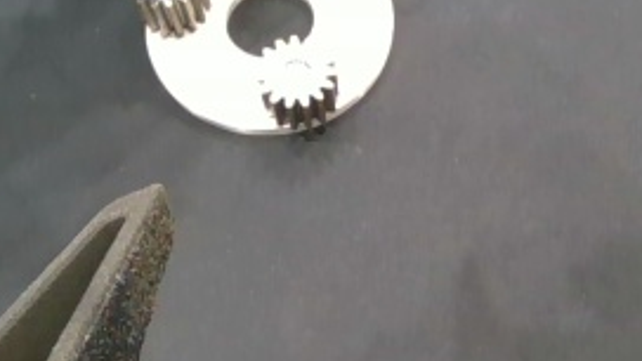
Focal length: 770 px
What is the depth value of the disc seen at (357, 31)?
About 431 mm from the camera.

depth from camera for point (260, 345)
About 374 mm.

